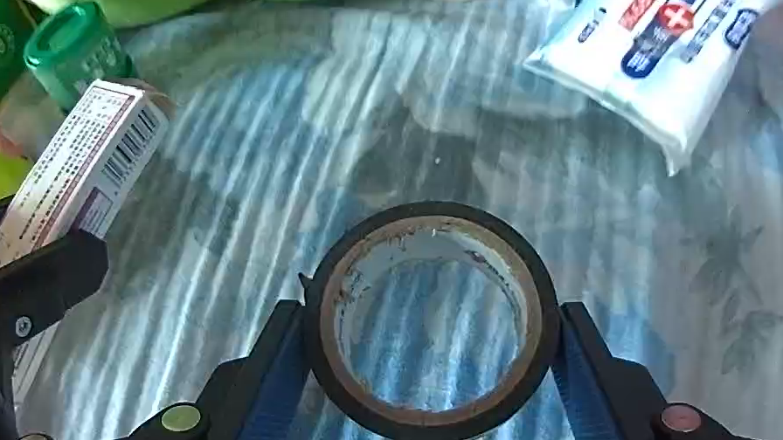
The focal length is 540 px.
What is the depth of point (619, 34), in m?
0.184
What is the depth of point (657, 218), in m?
0.163
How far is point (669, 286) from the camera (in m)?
0.150
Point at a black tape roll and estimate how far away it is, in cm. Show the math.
Location: (420, 231)
Opposite edges: (305, 323), (558, 323)
Span in pixels = 558 - 305 = 253 px
Actual span ≈ 5.3 cm
Depth = focal length × actual span / span in pixels = 540 × 5.3 / 253 = 11.3 cm
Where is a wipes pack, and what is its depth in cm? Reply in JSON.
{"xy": [653, 42], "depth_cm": 17.7}
